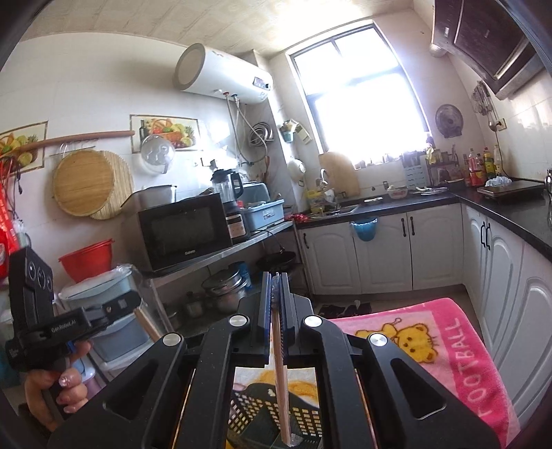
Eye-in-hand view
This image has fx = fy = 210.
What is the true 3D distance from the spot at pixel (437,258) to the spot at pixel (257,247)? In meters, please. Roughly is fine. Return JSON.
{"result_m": 1.4}

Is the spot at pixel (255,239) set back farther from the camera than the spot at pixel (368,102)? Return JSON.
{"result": false}

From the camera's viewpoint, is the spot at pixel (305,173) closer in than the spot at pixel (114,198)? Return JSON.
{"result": false}

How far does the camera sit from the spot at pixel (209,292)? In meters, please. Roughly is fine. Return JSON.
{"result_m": 1.1}

